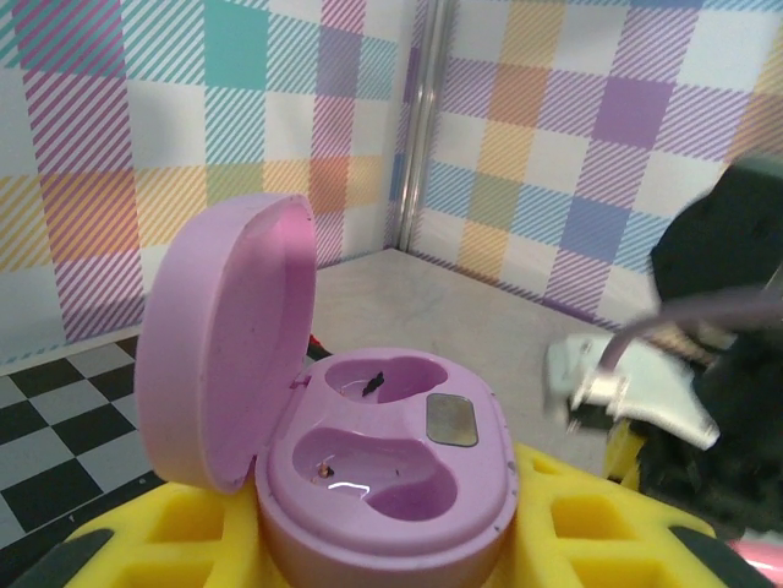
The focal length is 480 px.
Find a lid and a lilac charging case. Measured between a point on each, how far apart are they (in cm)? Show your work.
Lid: at (226, 324), depth ≈ 7.3 cm
Lilac charging case: at (387, 484), depth ≈ 7.2 cm
Offset in the image plane ≈ 3.4 cm
Depth offset = 7.3 - 7.2 = 0.1 cm
Distance = √(offset in the image plane² + depth offset²) = √(3.4² + 0.1²) = 3.4 cm
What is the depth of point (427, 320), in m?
0.647
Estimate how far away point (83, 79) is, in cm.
44.0
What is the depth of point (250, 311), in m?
0.083
